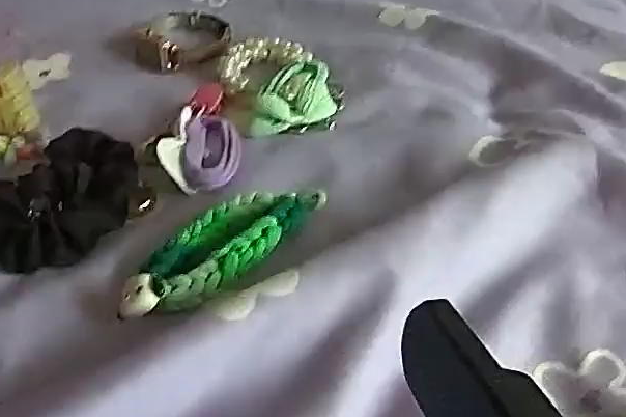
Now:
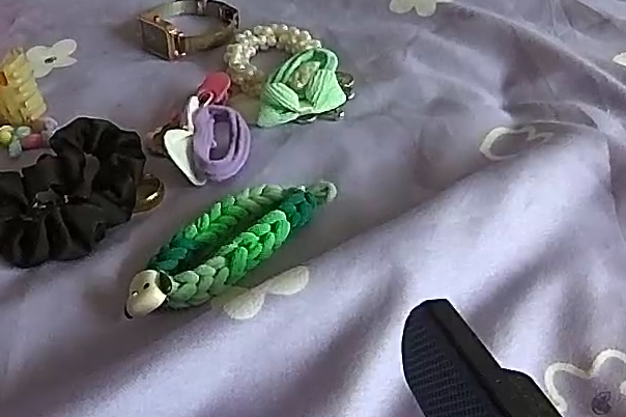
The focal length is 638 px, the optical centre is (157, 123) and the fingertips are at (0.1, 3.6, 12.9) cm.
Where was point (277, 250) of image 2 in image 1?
[267, 255]
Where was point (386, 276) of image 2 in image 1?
[375, 279]
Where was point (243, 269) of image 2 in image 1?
[234, 273]
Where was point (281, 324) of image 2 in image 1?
[272, 325]
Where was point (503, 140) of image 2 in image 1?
[491, 148]
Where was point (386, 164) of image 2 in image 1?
[375, 172]
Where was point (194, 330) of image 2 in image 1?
[186, 331]
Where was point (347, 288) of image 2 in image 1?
[337, 291]
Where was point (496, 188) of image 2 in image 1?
[484, 194]
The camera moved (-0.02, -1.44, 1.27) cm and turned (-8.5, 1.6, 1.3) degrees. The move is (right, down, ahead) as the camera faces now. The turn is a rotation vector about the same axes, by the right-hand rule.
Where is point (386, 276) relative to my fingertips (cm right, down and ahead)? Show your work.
In image 1: (375, 279)
Lens distortion: too large to triangulate
Depth by eye: about 18.9 cm
Right of the camera: about 7.2 cm
Down from the camera: about 4.8 cm
From the fingertips = (right, down, depth) - fingertips = (7.2, 4.8, 18.9) - (0.1, 3.6, 12.9) = (7.1, 1.2, 6.0) cm
Between the fingers? no
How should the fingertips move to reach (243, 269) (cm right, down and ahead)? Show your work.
In image 1: (234, 273)
Lens distortion: too large to triangulate
Depth by eye: about 21.4 cm
Right of the camera = (x - centre x) * depth / focal length = (243 - 157) * 21.4 / 638 = 2.9 cm
Down from the camera = (y - centre y) * depth / focal length = (269 - 123) * 21.4 / 638 = 4.9 cm
From the fingertips = (right, down, depth) - fingertips = (2.9, 4.9, 21.4) - (0.1, 3.6, 12.9) = (2.8, 1.3, 8.5) cm
Between the fingers? no
